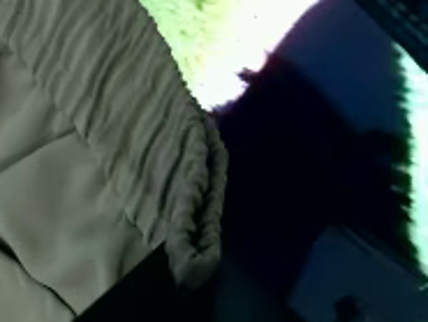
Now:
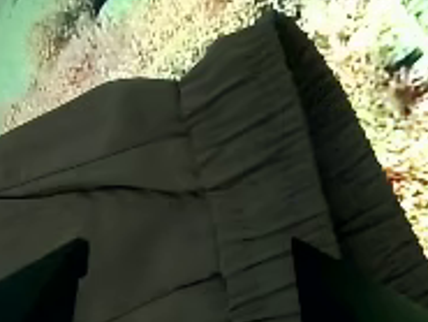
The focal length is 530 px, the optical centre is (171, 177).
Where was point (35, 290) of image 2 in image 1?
on the gripper
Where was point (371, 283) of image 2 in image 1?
on the gripper
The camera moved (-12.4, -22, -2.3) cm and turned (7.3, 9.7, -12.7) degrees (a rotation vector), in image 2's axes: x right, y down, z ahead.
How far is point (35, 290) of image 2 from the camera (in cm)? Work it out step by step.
Same point in image 1: it moves with the camera, so can't triangulate
Depth ≈ 15.4 cm
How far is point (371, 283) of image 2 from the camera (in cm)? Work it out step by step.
Same point in image 1: it moves with the camera, so can't triangulate
Depth ≈ 15.5 cm
